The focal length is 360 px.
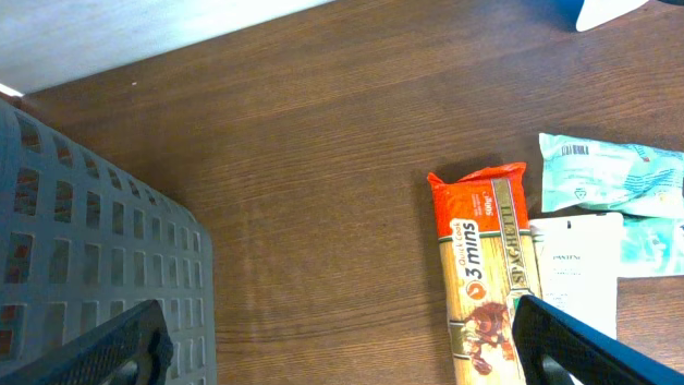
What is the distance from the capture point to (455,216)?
33.8cm

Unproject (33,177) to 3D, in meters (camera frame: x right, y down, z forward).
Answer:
(-0.158, -0.008, 0.179)

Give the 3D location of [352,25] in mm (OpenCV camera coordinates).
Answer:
(14, -219, 462)

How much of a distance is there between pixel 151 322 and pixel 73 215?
0.524ft

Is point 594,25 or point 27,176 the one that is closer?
point 27,176

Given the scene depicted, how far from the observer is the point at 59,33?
46.7 cm

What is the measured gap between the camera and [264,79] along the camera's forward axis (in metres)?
0.469

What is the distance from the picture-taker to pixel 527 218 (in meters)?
0.331

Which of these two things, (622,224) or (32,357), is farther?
(622,224)

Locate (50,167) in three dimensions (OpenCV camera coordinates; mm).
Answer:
(-159, -14, 191)

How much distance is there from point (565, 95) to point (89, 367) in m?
0.451

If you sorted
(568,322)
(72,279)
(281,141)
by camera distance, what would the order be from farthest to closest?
1. (281,141)
2. (72,279)
3. (568,322)

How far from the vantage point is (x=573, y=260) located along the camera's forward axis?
30.4 centimetres

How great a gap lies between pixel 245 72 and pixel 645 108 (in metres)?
0.465

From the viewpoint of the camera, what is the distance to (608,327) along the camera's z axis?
0.296 metres

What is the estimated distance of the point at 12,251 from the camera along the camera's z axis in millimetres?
163

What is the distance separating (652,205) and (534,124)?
0.131 metres

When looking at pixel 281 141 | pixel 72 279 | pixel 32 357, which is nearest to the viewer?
pixel 32 357

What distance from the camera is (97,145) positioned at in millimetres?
496

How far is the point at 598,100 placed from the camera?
0.373 m

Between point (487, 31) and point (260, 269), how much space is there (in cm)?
38.7

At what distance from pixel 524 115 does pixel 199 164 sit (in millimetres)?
392
